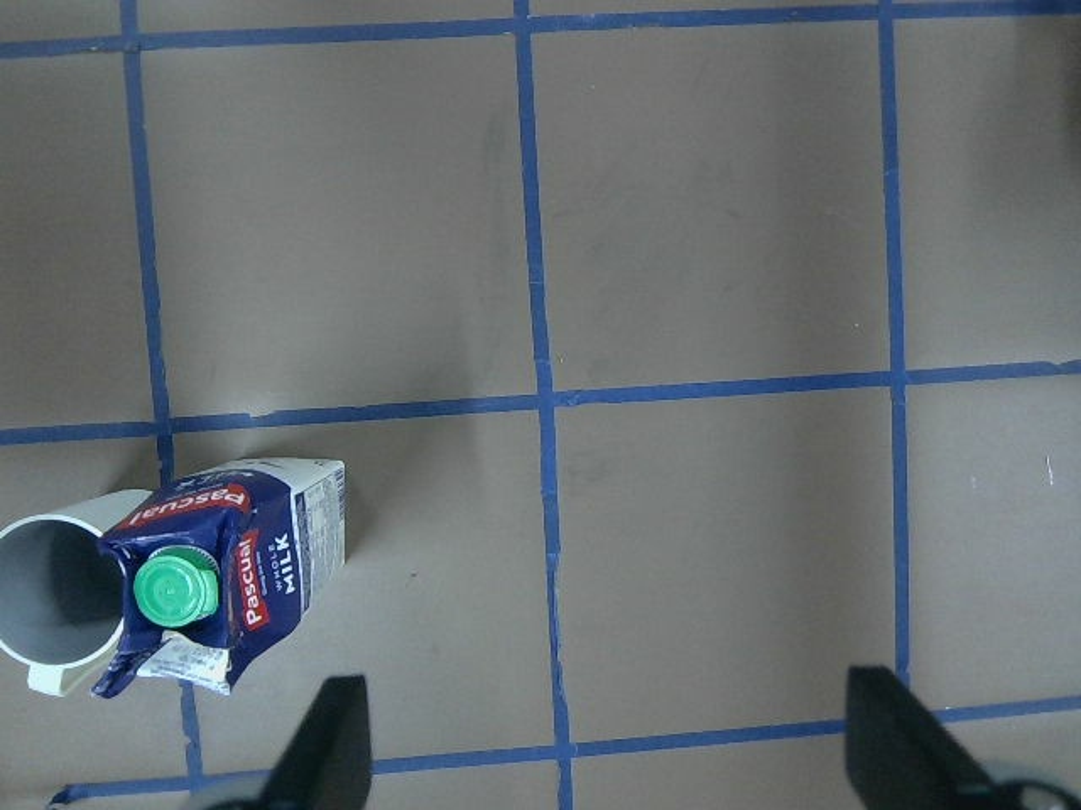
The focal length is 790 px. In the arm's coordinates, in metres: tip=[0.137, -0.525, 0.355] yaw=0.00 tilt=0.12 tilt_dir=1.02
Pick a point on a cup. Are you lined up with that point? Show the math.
Cup: at (61, 591)
Spot straight below the gripper: (532, 486)
Gap right in the picture ≈ -0.283 m
Gap up in the picture ≈ -0.049 m
Picture right, in the arm's axes = (cos(yaw), sin(yaw)) = (cos(0.00), sin(0.00)) = (1.000, 0.000)
Picture up, in the arm's axes = (-sin(yaw), cos(yaw)) = (0.000, 1.000)
Move = gap right · picture right + gap up · picture up = -0.283 · (1.000, 0.000) + (-0.049) · (0.000, 1.000) = (-0.283, -0.049) m
New position = tip + move = (0.137, -0.525) + (-0.283, -0.049) = (-0.146, -0.574) m
Length of the move = √((-0.283)² + (-0.049)²) = 0.287 m
Lined up (within 0.02 m)? 0.287 ≥ 0.02, so no
